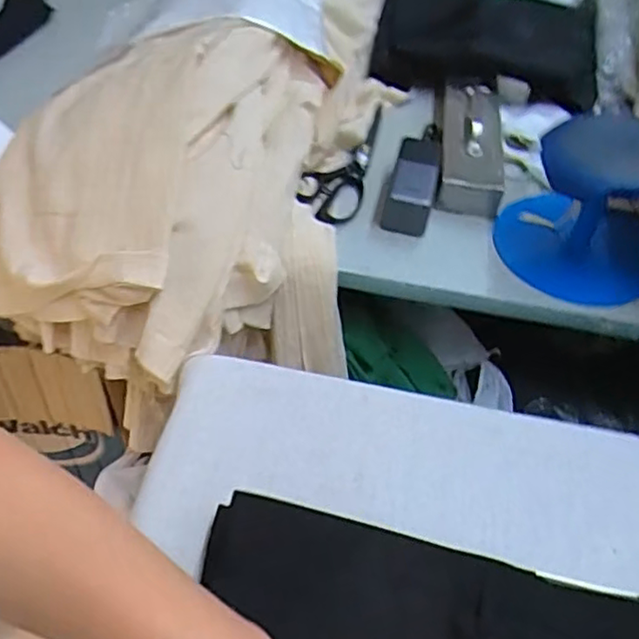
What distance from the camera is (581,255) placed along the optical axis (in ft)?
2.466

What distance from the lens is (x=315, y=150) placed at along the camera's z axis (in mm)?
792

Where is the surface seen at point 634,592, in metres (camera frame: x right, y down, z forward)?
(0.240, 0.208, 0.496)

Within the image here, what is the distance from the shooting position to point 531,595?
0.486 m

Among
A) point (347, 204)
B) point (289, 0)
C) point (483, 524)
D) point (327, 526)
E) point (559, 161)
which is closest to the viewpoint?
point (327, 526)

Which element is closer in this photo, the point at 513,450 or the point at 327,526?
the point at 327,526

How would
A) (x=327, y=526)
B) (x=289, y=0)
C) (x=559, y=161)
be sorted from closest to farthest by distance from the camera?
(x=327, y=526)
(x=559, y=161)
(x=289, y=0)

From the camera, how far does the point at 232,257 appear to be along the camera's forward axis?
64.4 centimetres

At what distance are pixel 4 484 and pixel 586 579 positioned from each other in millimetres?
428

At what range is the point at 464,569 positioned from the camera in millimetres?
480

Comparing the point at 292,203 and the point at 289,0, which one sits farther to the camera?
the point at 289,0

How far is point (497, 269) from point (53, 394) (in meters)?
0.545

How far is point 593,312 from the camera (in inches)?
27.85

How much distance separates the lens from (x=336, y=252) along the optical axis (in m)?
0.723

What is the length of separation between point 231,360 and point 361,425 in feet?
0.466

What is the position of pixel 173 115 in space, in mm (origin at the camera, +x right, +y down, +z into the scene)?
(-151, -212, 675)

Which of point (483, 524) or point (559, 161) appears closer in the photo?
point (483, 524)

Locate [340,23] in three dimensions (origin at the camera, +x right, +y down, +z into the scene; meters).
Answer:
(0.033, -0.457, 1.003)

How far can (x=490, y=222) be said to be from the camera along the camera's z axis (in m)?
0.799

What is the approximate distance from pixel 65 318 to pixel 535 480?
0.483m

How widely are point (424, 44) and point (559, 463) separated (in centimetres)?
69.3

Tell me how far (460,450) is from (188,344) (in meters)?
0.283

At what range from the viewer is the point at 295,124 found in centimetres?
77.4
